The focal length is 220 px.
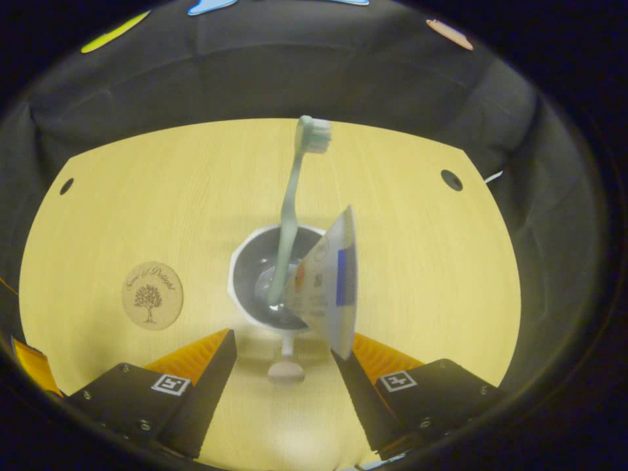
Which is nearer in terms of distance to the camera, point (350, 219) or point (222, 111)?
point (350, 219)

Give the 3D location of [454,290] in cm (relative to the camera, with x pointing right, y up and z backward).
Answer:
(19.8, -8.1, -23.5)

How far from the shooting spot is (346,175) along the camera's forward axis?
29.9 cm

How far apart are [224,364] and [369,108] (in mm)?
554

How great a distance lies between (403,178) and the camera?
31.6 centimetres

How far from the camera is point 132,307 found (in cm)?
16.2

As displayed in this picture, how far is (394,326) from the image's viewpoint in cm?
20.6

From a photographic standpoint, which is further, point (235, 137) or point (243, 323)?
point (235, 137)

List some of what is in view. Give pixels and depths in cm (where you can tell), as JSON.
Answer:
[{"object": "round cork coaster", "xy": [152, 296], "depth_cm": 17.5}, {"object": "pale green toothbrush", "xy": [288, 211], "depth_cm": 11.5}, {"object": "wooden desktop", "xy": [158, 196], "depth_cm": 24.0}, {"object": "white cup", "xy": [250, 271]}, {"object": "toothpaste tube", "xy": [331, 288]}]

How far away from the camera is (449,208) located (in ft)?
0.991

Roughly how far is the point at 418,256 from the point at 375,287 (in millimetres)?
81

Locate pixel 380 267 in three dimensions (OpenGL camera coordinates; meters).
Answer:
(0.079, -0.041, -0.237)

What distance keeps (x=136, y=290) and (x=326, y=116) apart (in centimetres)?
51.8

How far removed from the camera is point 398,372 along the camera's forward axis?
70mm

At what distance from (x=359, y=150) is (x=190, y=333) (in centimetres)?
39.1

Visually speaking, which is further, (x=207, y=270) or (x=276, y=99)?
(x=276, y=99)

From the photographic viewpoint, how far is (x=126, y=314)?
15.8cm

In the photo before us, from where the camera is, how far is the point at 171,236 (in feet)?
0.711
